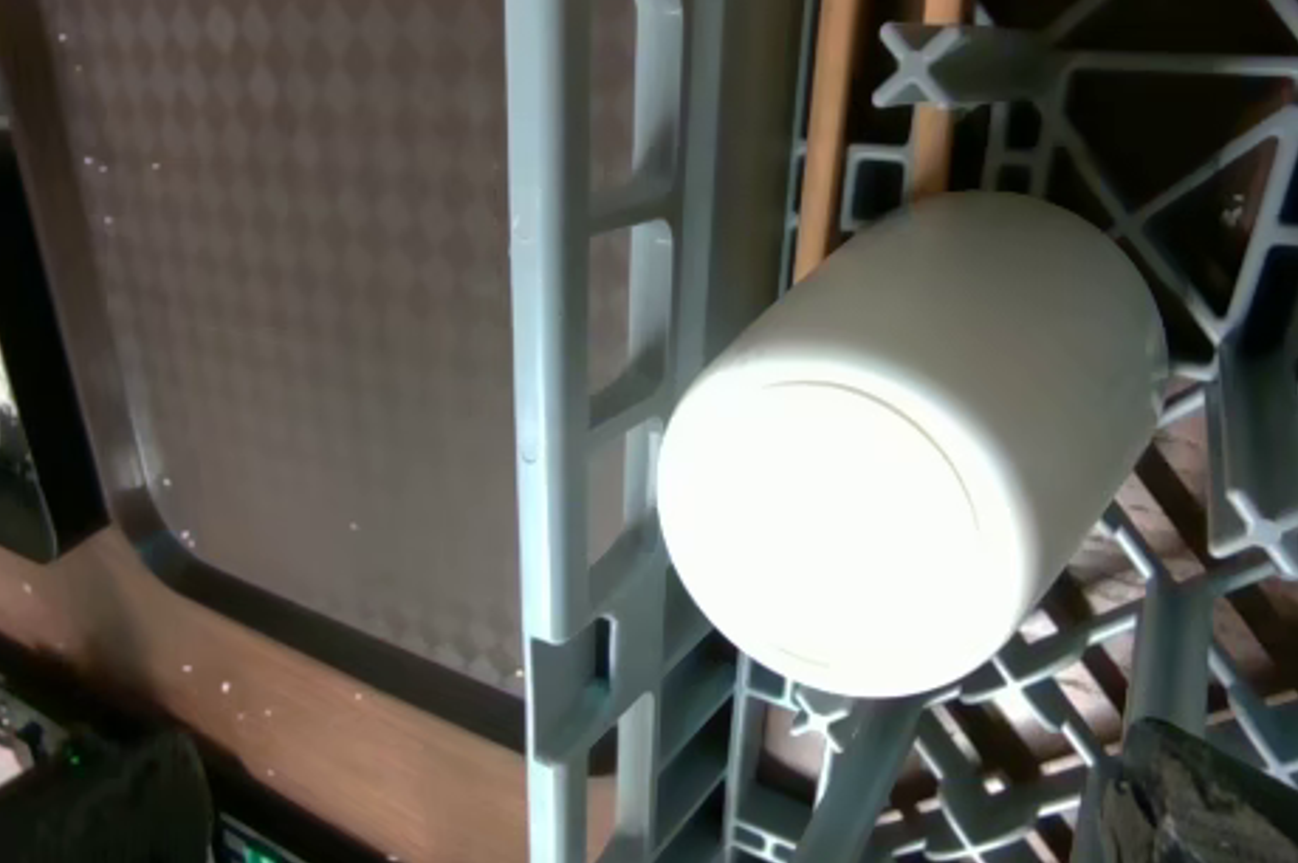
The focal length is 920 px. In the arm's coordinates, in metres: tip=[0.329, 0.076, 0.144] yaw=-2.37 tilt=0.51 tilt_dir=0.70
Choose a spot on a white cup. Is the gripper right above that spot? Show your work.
White cup: at (910, 432)
Going straight down, the gripper lands at: (801, 599)
Gap right in the image ≈ 0.012 m
Gap up in the image ≈ 0.028 m
Image right, in the arm's axes = (cos(yaw), sin(yaw)) = (cos(-2.37), sin(-2.37)) = (-0.717, -0.697)
Image up, in the arm's axes = (-sin(yaw), cos(yaw)) = (0.697, -0.717)
Move = gap right × image right + gap up × image up = 0.012 × (-0.717, -0.697) + 0.028 × (0.697, -0.717) = (0.011, -0.028) m
Target = tip + move = (0.329, 0.076) + (0.011, -0.028) = (0.340, 0.048) m
Distance to move = √(0.011² + (-0.028)²) = 0.030 m
Lined up (within 0.02 m)? 0.030 ≥ 0.02, so no
